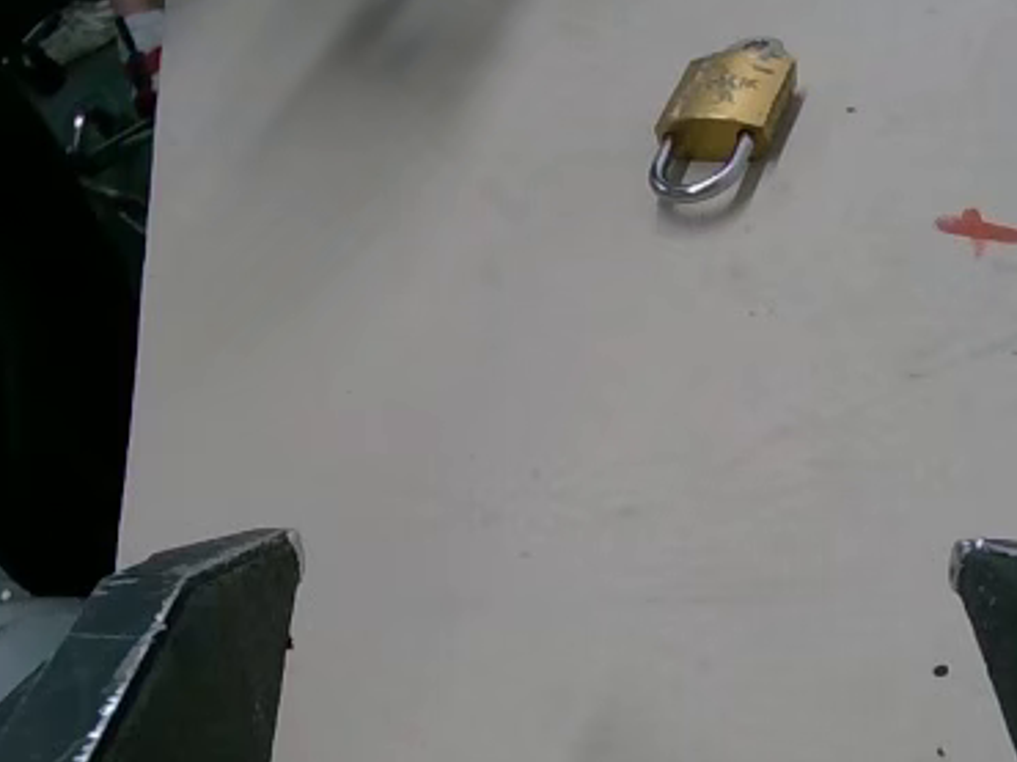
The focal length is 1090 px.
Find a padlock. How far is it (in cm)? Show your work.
Location: (724, 111)
Endpoints: (674, 94), (768, 150)
Apparent size = sqrt((768 - 674)**2 + (150 - 94)**2) = 109 px
Physical size ~ 2.4 cm
Depth = focal length * physical size / apparent size = 1090 * 2.4 / 109 = 24.0 cm
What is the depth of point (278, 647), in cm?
9.7
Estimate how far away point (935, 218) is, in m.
0.20
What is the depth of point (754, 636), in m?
0.16
